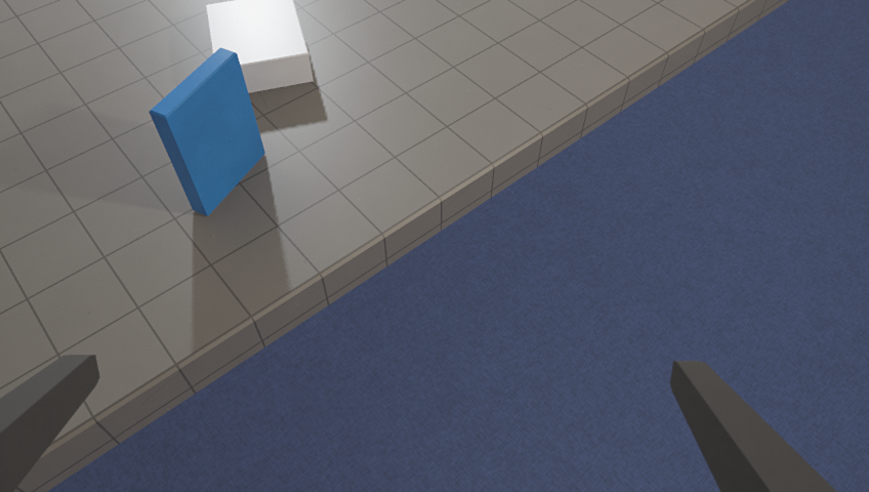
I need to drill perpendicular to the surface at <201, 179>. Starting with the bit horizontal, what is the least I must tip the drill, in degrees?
0 degrees
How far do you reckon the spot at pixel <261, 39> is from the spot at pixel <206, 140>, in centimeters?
11.2cm
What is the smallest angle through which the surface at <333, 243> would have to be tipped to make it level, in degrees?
0 degrees
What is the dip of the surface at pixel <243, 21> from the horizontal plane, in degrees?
0 degrees
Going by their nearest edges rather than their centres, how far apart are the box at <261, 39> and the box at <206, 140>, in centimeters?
4.9cm
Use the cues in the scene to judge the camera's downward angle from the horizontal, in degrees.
53 degrees
